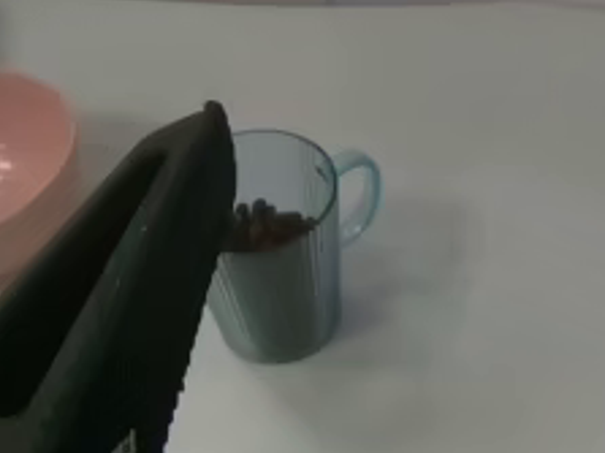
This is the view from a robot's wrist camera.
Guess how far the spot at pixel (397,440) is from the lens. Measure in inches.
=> 18.0
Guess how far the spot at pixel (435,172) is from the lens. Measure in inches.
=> 23.2
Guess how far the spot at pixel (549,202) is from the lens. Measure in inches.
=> 22.0
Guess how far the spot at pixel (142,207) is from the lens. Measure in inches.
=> 4.1
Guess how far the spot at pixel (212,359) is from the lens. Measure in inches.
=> 19.9
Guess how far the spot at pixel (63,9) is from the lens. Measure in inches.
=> 30.2
